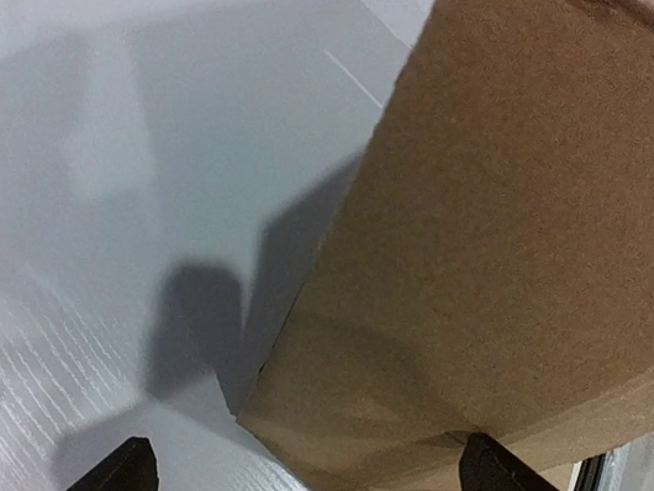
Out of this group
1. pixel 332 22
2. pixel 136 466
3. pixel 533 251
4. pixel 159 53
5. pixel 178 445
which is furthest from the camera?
pixel 332 22

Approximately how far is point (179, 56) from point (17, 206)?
0.131m

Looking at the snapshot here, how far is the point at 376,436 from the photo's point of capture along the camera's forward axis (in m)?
0.115

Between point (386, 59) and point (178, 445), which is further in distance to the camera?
point (386, 59)

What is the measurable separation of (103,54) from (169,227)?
106 mm

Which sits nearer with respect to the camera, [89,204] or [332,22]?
[89,204]

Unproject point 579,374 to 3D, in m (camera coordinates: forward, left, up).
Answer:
(0.068, -0.048, -0.024)

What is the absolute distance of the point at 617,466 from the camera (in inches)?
15.83

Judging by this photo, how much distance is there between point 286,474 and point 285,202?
139mm

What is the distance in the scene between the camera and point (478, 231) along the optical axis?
2.55 inches

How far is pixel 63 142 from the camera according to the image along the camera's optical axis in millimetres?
162

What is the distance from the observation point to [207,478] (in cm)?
15.1

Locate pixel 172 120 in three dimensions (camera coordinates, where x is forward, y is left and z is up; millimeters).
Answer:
(203, 80, 65)

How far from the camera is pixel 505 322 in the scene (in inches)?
2.80

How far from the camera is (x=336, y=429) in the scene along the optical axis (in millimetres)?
126

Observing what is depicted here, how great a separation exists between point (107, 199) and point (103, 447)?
105 mm

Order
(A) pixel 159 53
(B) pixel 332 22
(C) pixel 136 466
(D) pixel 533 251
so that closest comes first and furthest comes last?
1. (D) pixel 533 251
2. (C) pixel 136 466
3. (A) pixel 159 53
4. (B) pixel 332 22

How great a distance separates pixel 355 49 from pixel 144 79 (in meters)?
0.201

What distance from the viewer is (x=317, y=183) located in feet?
0.816

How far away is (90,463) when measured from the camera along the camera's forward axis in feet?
0.414

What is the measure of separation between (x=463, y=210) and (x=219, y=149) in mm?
175

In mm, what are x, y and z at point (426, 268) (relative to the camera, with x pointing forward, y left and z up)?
(74, -18, -4)

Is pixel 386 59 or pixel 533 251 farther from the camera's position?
pixel 386 59
